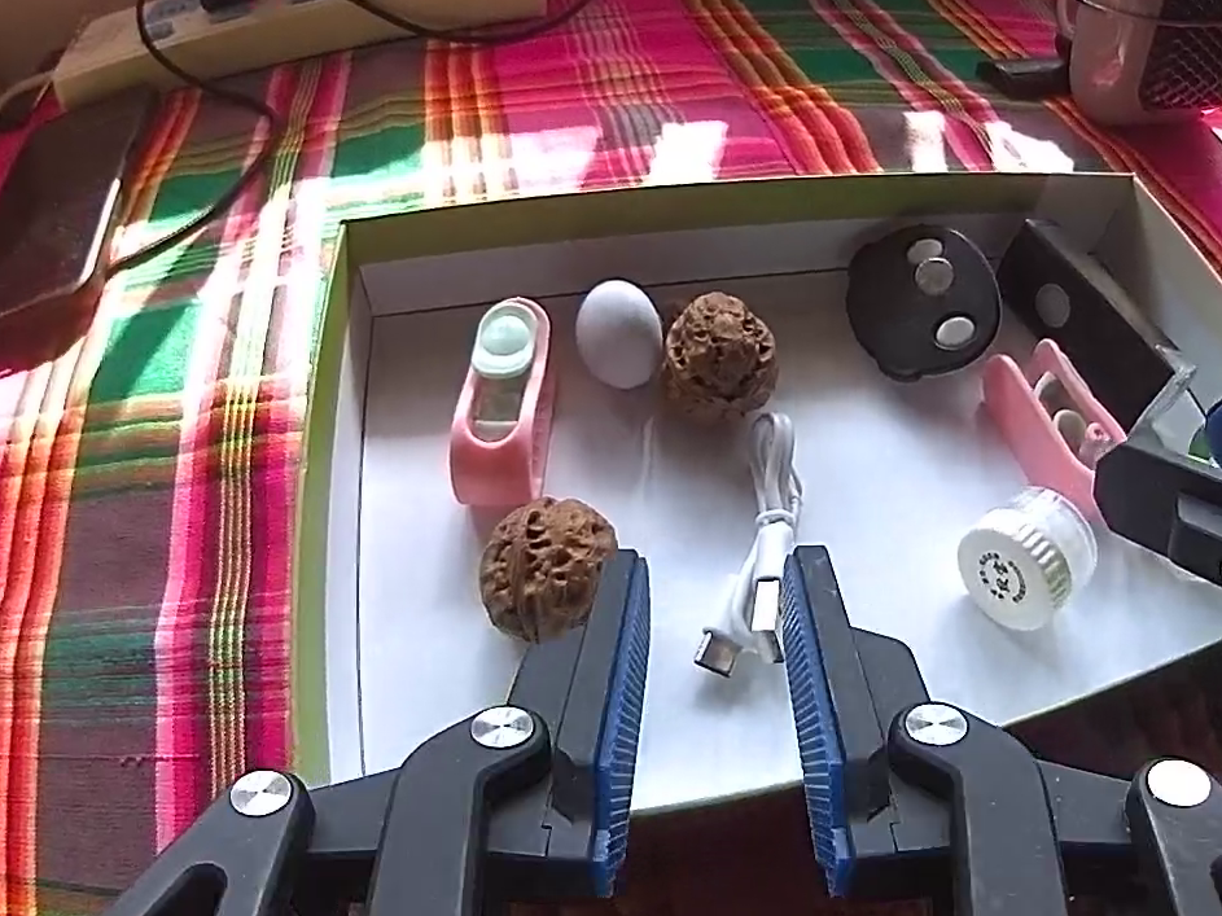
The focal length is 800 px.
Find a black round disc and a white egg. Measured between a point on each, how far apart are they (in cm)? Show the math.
Black round disc: pixel (922, 305), depth ≈ 20.7 cm
White egg: pixel (617, 331), depth ≈ 18.7 cm
Difference across the image ≈ 7.8 cm
Depth difference = 20.7 - 18.7 = 2.0 cm
Distance = √(difference across the image² + depth difference²) = √(7.8² + 2.0²) = 8.1 cm
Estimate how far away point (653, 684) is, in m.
0.152
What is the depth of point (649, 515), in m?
0.179
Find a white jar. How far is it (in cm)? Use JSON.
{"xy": [1023, 562], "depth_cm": 15.2}
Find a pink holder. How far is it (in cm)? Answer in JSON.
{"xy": [498, 420], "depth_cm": 17.0}
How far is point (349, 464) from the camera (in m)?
0.168
